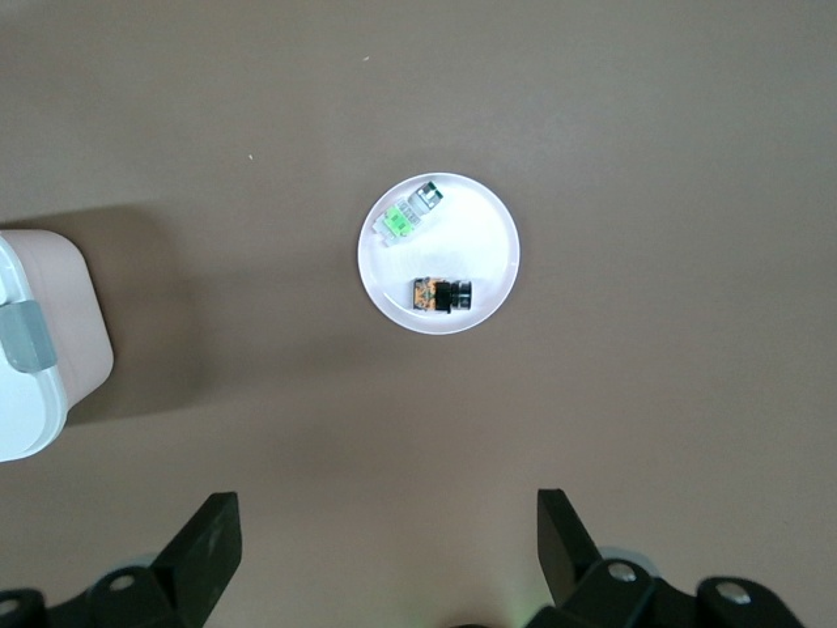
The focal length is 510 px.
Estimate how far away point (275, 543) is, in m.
0.683
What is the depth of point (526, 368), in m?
0.626
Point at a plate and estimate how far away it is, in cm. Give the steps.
Position in the image: (466, 241)
Edge pixels: (358, 253), (519, 253)
Size in pixels = 519 - 358 = 161 px
Physical size ≈ 18.6 cm
Distance from the camera = focal length * physical size / size in pixels = 510 * 18.6 / 161 = 58.9 cm
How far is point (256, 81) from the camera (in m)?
0.549
